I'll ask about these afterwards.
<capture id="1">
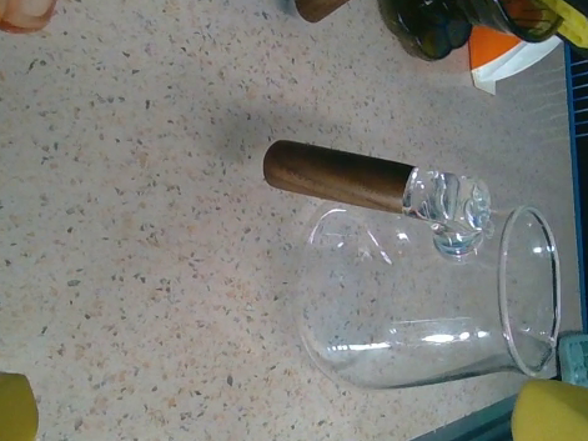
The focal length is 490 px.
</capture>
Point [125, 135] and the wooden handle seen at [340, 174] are 90 mm apart.
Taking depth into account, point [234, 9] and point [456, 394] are 325 mm apart.
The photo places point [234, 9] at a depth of 250 mm.
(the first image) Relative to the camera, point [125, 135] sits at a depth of 199 mm.
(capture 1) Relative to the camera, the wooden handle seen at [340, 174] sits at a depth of 199 mm.
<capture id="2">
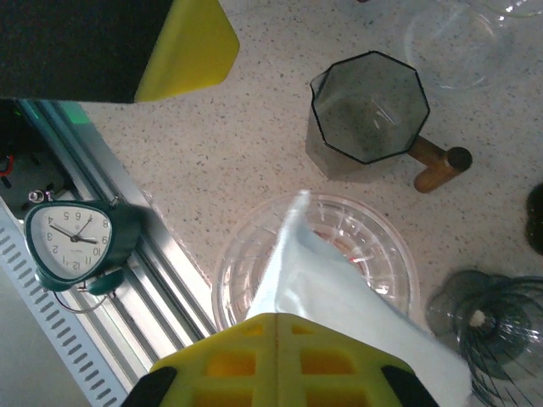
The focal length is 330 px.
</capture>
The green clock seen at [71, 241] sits 304 mm from the camera.
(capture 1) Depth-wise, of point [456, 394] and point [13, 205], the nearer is point [13, 205].
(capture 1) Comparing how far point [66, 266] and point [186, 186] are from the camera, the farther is point [186, 186].
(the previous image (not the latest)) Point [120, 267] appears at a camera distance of 193 mm.
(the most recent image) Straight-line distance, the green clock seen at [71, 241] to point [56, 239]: 15 mm.
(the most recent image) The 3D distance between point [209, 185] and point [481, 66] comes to 298 mm.
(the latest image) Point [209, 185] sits 344 mm from the camera.
